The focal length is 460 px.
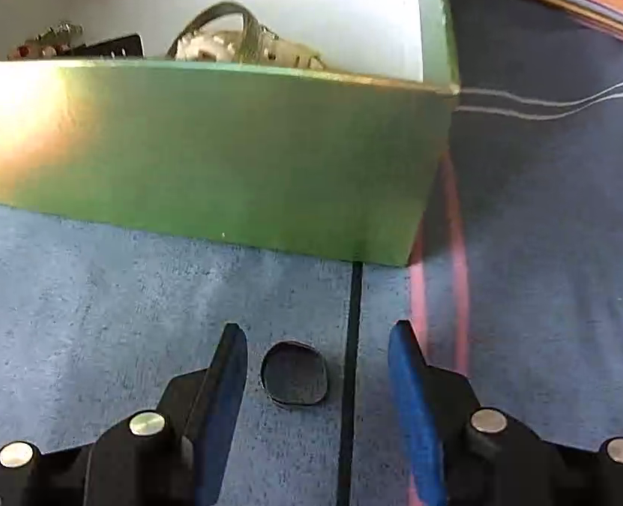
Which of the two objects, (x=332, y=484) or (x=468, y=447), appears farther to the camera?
(x=332, y=484)

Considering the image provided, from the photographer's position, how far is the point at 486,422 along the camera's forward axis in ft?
0.249

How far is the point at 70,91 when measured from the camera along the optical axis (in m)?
0.105

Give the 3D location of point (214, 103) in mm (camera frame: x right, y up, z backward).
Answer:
(-23, 35, -104)

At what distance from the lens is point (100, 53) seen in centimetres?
19.6

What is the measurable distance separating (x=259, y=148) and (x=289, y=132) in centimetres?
1.1

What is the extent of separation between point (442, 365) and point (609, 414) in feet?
0.200

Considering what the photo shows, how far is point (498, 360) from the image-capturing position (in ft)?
0.432

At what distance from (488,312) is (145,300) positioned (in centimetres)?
11.1

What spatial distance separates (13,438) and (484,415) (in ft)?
0.435

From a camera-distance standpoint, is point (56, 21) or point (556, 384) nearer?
point (556, 384)

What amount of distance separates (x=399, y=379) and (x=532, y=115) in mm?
157

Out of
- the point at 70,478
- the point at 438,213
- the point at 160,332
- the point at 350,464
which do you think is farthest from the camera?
the point at 438,213

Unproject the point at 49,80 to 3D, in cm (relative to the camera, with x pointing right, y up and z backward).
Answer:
(-7.1, 4.5, -10.3)

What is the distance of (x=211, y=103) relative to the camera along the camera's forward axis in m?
0.104

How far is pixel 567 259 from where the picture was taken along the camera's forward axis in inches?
5.96

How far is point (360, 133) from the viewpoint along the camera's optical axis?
0.105 m

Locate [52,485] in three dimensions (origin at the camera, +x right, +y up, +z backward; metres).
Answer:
(-0.046, -0.043, -0.066)

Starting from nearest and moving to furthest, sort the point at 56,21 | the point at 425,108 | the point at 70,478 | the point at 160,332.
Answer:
1. the point at 70,478
2. the point at 425,108
3. the point at 160,332
4. the point at 56,21

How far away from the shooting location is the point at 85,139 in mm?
121

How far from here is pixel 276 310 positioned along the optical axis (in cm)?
14.3

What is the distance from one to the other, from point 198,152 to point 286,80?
0.117 ft
